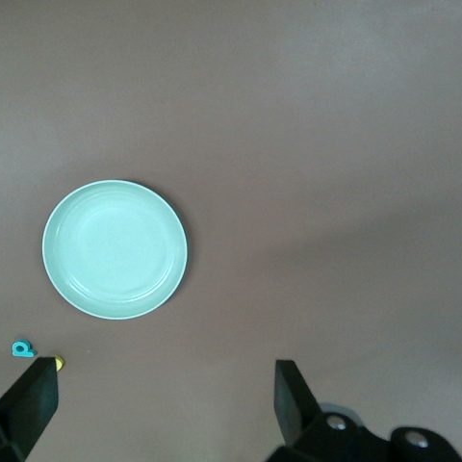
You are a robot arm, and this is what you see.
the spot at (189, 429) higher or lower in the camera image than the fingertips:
Lower.
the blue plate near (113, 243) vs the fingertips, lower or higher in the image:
Higher.
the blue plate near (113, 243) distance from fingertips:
38.6 cm.
